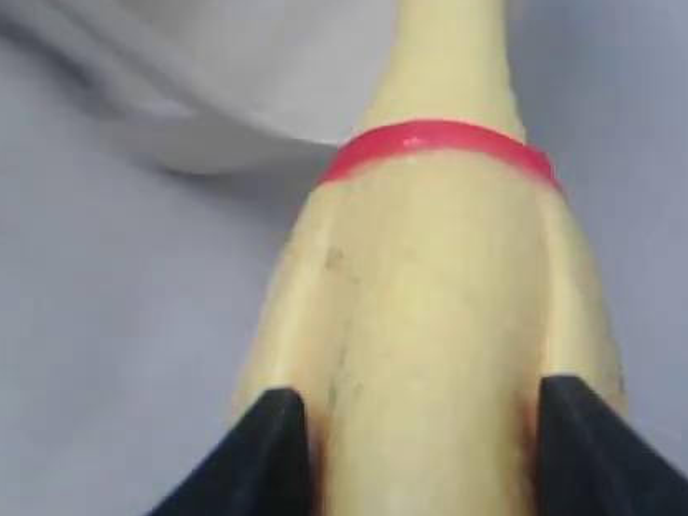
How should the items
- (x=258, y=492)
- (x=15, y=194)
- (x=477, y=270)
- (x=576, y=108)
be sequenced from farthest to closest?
1. (x=576, y=108)
2. (x=15, y=194)
3. (x=477, y=270)
4. (x=258, y=492)

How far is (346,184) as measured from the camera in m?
0.14

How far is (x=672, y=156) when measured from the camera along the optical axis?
1.740 ft

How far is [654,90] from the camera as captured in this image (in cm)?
53.1

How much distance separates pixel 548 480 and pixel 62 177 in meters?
0.28

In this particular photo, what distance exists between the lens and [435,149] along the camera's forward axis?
132 mm

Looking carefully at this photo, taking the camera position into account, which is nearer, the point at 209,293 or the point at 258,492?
the point at 258,492

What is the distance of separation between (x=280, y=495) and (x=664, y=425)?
0.45 meters

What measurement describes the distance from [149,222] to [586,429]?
28.1 cm

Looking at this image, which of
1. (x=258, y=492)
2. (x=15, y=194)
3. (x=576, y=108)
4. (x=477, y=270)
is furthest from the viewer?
(x=576, y=108)

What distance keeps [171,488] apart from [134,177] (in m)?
0.13

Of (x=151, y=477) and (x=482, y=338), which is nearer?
(x=482, y=338)

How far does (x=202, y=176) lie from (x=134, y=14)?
7.3 centimetres

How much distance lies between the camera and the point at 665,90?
1.761 feet

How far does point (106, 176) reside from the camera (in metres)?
0.35

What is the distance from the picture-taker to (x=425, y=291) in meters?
0.12

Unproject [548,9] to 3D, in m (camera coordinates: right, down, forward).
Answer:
(0.126, -0.154, 0.490)

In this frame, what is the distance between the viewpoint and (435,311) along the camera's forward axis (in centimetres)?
11.4

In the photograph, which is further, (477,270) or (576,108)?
(576,108)

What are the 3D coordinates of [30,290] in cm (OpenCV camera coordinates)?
(-12.0, 1.2, 32.8)

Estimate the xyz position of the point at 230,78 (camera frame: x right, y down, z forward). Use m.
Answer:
(-0.051, -0.081, 0.370)

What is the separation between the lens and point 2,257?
320 millimetres

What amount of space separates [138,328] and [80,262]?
35mm
